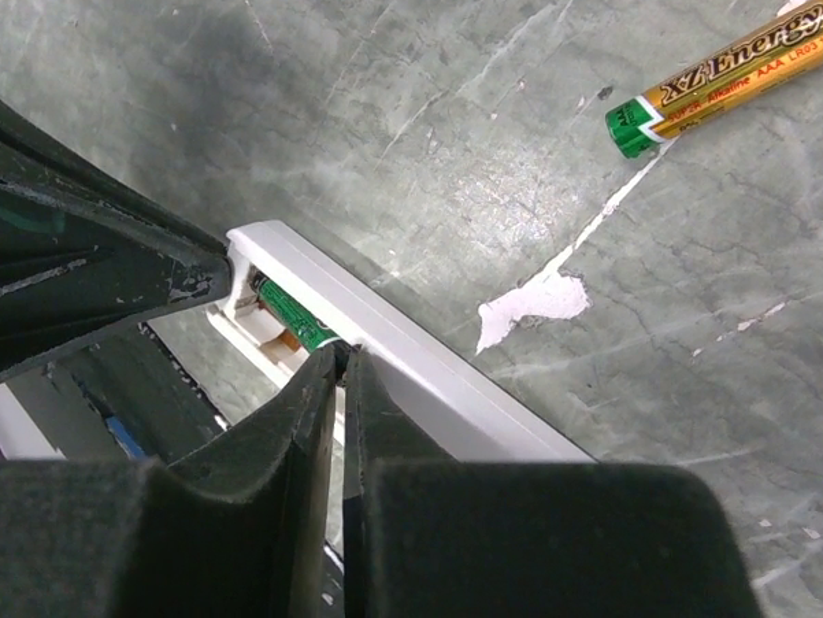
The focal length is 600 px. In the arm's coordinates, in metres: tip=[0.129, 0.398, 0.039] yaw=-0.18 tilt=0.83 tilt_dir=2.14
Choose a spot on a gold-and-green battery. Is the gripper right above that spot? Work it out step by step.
Gold-and-green battery: pixel (311, 330)
Spot straight below the gripper: (398, 330)
Offset right in the image ≈ -0.017 m
Offset up in the image ≈ 0.002 m
Image right, in the arm's axes = (cos(yaw), sin(yaw)) = (cos(-0.18), sin(-0.18)) = (0.984, -0.179)
Image up, in the arm's axes = (-sin(yaw), cos(yaw)) = (0.179, 0.984)
Move = offset right × image right + offset up × image up = -0.017 × (0.984, -0.179) + 0.002 × (0.179, 0.984) = (-0.016, 0.005) m
Goal = tip + move = (0.129, 0.398) + (-0.016, 0.005) = (0.113, 0.403) m
Length of the move = √((-0.016)² + 0.005²) = 0.017 m
Lined up (within 0.02 m)? 0.017 < 0.02, so yes
